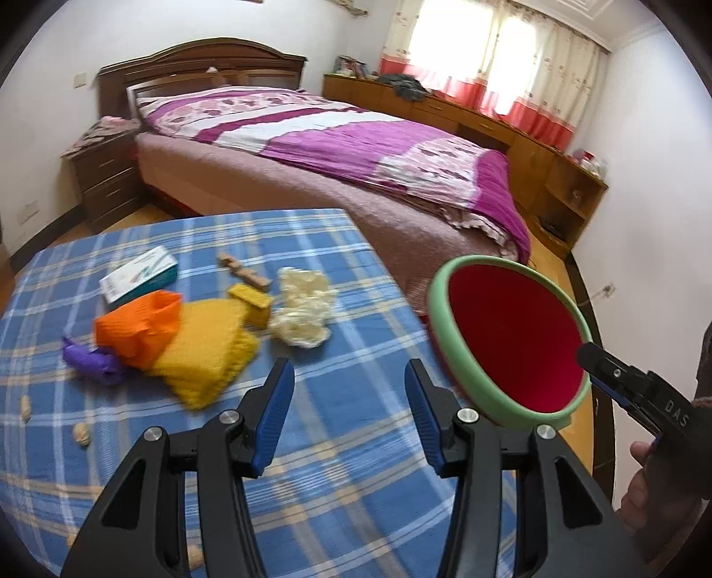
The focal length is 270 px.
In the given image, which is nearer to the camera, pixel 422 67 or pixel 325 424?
pixel 325 424

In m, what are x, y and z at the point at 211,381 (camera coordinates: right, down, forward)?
(-0.101, 0.062, 0.169)

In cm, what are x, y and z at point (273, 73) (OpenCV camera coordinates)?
(-74.7, -206.9, 185.4)

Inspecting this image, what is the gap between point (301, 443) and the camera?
174 millimetres

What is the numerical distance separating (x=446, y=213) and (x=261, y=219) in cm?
49.3

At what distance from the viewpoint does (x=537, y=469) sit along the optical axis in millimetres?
49

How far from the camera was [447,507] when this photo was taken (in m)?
0.149

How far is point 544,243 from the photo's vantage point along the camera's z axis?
1946mm

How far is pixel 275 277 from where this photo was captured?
28.9cm

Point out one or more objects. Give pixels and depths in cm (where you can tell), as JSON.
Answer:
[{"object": "yellow foam net", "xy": [205, 351]}, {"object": "small yellow block", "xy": [252, 303], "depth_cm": 22.3}, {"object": "purple scrap", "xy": [91, 363]}, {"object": "crumpled cream wad", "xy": [303, 307], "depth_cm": 21.8}, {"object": "worktop", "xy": [312, 427], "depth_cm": 18.4}, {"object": "bed", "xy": [356, 147], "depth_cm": 82.7}]

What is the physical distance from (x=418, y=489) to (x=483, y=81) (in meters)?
3.372

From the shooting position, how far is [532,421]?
194mm

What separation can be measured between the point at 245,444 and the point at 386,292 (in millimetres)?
252

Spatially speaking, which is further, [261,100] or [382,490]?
[261,100]

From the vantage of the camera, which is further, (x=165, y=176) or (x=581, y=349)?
(x=165, y=176)

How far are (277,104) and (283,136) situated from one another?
3.513 feet

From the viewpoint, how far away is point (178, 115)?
3.524 ft

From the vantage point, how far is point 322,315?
0.227m
